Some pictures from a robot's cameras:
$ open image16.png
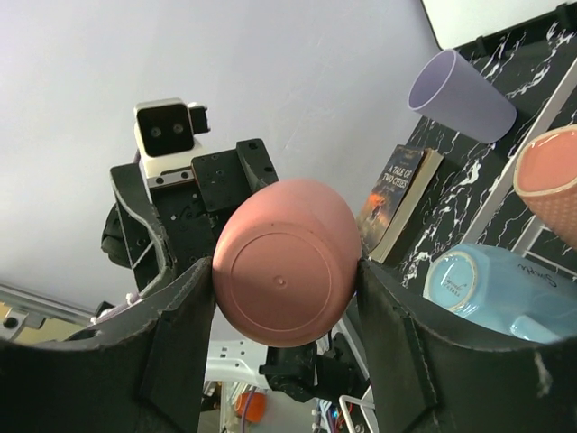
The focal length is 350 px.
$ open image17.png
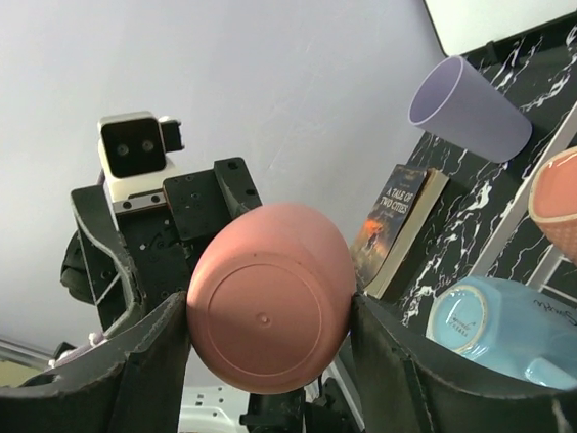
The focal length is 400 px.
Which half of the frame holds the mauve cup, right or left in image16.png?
Right
